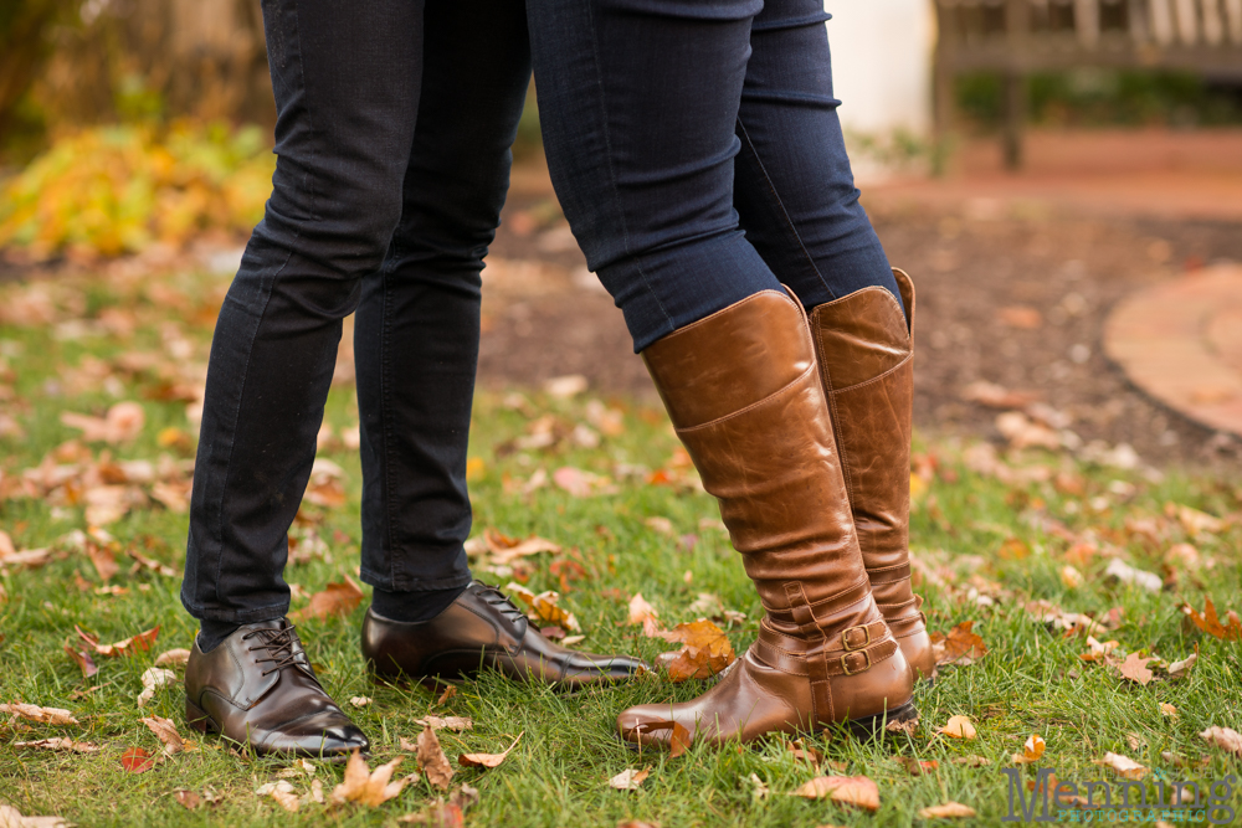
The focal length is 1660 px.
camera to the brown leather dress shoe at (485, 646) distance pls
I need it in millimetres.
1730mm
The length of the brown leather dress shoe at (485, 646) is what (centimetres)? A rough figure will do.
30cm
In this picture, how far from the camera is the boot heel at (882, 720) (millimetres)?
1554mm
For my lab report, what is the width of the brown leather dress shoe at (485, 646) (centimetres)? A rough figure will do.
9cm
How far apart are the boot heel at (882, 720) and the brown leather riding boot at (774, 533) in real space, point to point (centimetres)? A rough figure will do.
21cm
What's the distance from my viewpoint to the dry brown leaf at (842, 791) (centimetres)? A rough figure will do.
146cm
